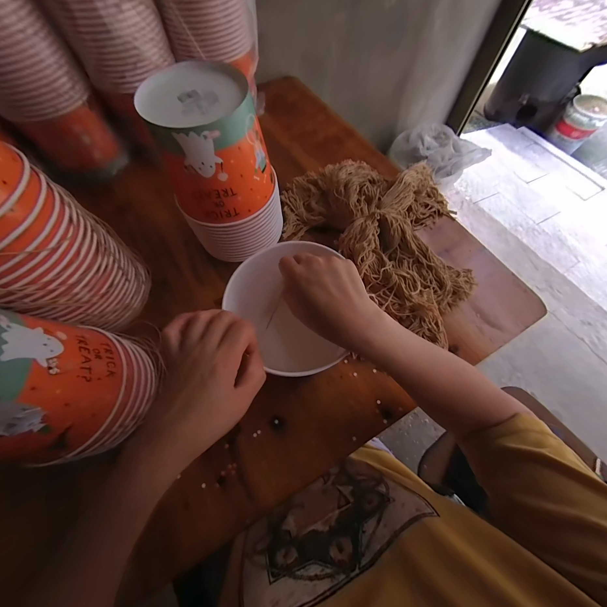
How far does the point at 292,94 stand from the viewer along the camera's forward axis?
0.71 metres

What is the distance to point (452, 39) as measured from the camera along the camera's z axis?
2.994 feet

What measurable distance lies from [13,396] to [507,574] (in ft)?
1.30

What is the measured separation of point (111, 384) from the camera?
12.24 inches

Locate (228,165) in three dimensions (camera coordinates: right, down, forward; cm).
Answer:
(-9.3, -17.1, 31.8)

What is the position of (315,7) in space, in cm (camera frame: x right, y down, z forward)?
(3.1, -75.9, 65.7)

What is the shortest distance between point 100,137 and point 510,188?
2061mm

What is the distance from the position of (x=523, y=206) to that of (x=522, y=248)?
485mm

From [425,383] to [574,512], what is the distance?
4.84 inches

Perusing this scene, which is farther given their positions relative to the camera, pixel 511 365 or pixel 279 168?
pixel 511 365

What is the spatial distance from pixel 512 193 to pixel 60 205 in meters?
2.11

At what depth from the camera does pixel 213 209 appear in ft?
1.19

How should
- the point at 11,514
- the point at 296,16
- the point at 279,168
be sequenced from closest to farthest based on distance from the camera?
the point at 11,514 < the point at 279,168 < the point at 296,16

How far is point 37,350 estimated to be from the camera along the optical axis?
23.9cm

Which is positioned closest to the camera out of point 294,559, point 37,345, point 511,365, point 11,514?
point 294,559

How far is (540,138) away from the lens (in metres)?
1.91

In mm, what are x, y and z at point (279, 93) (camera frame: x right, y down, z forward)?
(-68, -592, 721)

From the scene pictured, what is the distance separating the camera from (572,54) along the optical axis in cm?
155.4

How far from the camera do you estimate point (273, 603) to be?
0.18 meters

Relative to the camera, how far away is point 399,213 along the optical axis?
44.4 centimetres

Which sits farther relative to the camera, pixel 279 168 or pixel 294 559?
pixel 279 168

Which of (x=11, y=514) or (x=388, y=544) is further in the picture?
(x=11, y=514)

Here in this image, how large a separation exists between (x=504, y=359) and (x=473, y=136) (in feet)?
5.71
